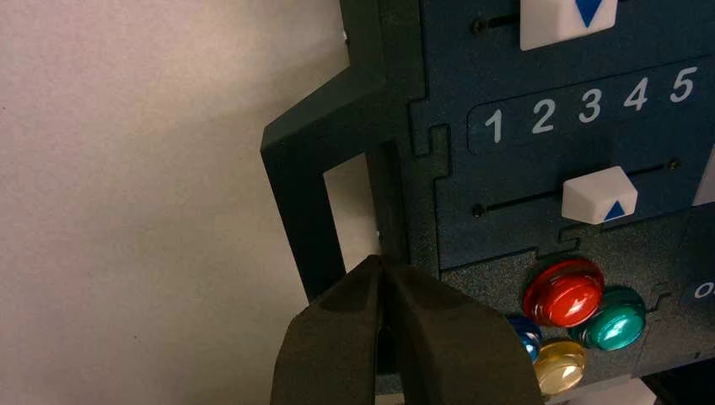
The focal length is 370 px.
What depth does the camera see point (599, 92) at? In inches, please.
4.2 in
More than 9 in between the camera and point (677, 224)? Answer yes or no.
No
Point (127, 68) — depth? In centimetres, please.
16.3 cm
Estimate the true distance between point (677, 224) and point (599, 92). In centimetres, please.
7.5 cm
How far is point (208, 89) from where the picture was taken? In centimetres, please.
17.3 cm
